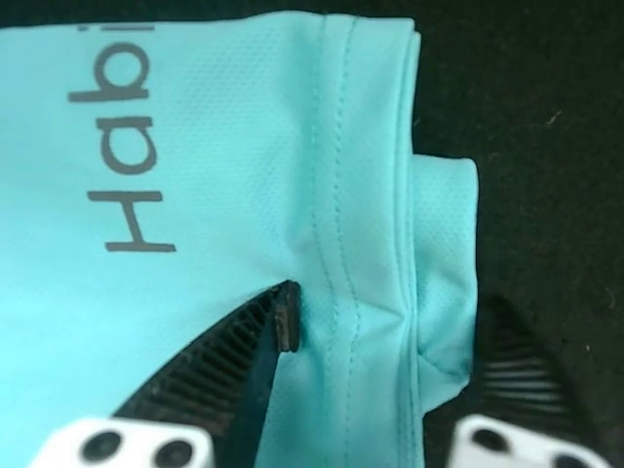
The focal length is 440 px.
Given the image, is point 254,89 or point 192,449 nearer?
point 192,449

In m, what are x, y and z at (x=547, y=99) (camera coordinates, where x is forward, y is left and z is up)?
(0.115, -0.062, 0.033)

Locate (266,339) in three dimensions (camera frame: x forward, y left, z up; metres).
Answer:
(0.111, 0.010, -0.028)

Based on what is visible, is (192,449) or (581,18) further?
(581,18)

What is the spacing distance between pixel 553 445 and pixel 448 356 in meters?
0.043

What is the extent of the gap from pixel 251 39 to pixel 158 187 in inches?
1.87

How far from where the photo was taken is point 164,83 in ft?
0.391

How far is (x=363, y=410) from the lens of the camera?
120 mm

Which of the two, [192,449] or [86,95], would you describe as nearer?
[192,449]

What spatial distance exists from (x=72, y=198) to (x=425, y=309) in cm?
10.5

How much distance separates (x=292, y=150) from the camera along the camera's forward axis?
11.8 centimetres

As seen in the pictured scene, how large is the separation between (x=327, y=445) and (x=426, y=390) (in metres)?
0.033

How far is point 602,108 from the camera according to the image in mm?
114

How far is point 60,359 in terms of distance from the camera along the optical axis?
14.1 cm

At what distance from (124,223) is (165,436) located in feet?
0.232

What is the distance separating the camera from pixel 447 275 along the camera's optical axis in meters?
0.114

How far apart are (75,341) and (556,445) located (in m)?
0.132

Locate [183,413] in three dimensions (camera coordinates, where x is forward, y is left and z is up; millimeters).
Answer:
(85, 23, -35)

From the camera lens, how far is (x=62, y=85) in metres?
0.123

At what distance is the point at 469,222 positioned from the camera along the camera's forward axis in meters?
0.111

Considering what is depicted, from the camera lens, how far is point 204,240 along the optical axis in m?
0.127
